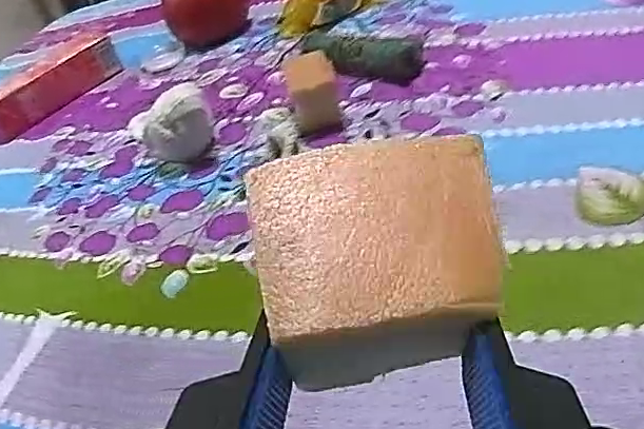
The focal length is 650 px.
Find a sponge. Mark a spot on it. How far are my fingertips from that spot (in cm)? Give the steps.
Where the fingertips would meet: pixel (384, 351), depth ≈ 12.9 cm
Sponge: pixel (375, 235), depth ≈ 11.4 cm
Ahead = object depth - fingertip depth = 11.4 - 12.9 = -1.5 cm
Right of the fingertips ≈ -0.2 cm
Down from the fingertips ≈ -2.5 cm
Total distance = √(ahead² + right² + down²) = √((-1.5)² + (-0.2)² + (-2.5)²) = 2.9 cm
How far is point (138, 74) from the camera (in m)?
0.545
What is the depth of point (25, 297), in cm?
30.8
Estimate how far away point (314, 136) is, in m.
0.388
